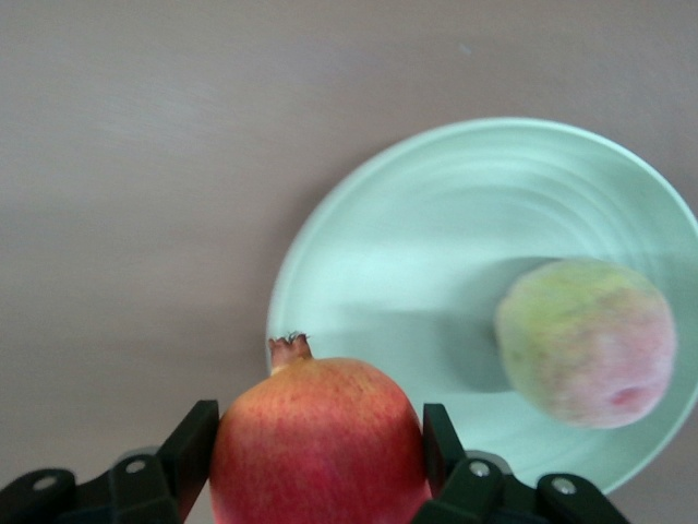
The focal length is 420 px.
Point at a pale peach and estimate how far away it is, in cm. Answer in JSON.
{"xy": [585, 341], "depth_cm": 18.3}
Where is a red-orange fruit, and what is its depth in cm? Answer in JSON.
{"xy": [317, 441], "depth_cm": 12.6}
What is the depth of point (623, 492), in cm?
26.4
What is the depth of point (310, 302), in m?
0.222
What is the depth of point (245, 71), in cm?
21.3
